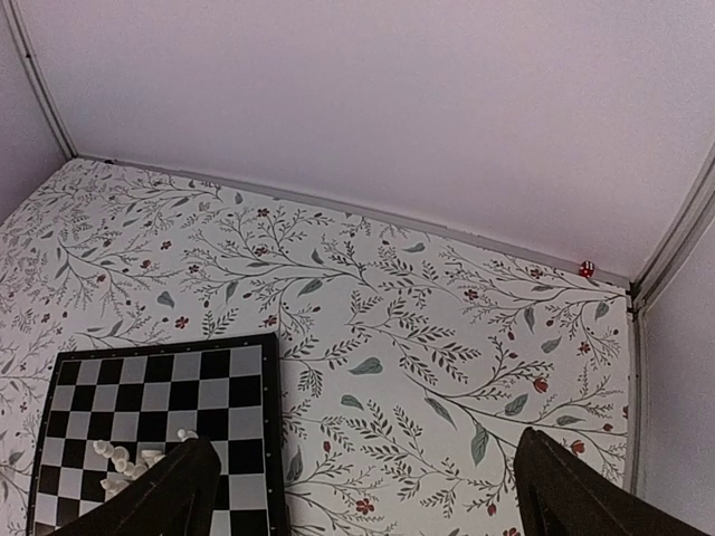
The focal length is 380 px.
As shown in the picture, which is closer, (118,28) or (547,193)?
(547,193)

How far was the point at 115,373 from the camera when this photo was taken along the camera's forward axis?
338 mm

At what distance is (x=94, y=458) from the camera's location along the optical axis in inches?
10.81

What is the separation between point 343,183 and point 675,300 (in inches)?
18.21

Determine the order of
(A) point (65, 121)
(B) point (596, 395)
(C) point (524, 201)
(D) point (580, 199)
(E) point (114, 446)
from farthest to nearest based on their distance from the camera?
(A) point (65, 121)
(C) point (524, 201)
(D) point (580, 199)
(B) point (596, 395)
(E) point (114, 446)

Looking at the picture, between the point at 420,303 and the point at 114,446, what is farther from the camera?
the point at 420,303

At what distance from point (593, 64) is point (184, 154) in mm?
618

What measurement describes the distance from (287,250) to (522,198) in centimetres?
29.5

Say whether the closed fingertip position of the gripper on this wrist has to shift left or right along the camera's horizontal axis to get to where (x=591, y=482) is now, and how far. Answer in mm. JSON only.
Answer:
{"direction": "right", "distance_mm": 48}

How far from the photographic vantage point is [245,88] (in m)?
0.458

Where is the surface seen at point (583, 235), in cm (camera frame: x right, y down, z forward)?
(28.3, -3.9, 42.3)

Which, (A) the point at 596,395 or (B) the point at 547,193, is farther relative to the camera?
(B) the point at 547,193

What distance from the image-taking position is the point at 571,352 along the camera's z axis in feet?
1.165

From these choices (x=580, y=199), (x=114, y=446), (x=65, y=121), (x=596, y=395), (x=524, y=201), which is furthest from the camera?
(x=65, y=121)

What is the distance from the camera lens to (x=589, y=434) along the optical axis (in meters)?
0.294

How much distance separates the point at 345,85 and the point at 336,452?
38.5 cm

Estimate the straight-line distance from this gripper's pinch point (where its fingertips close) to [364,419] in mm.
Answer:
247

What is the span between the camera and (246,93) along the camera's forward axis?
0.463 meters

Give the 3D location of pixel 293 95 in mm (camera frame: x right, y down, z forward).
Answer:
(-83, -214, 442)

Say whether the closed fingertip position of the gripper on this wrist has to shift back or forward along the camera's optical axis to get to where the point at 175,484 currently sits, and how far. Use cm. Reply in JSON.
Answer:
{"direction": "back", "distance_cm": 2.0}

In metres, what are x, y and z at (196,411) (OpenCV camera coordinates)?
(-0.152, 0.135, 0.314)

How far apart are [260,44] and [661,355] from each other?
23.55 inches

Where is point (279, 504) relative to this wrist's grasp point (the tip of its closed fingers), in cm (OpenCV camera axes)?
(-6.5, 14.0, 16.8)

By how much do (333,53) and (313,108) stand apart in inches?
3.32

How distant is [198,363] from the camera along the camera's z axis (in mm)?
348

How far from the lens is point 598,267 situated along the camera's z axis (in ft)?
1.457

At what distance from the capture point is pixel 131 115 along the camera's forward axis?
573 mm
